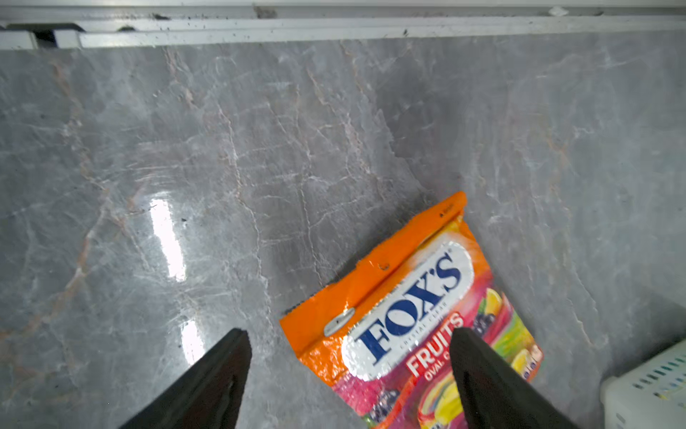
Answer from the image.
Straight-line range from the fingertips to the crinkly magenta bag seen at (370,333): 5.5 cm.
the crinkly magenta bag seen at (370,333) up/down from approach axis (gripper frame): Down: 4.0 cm.
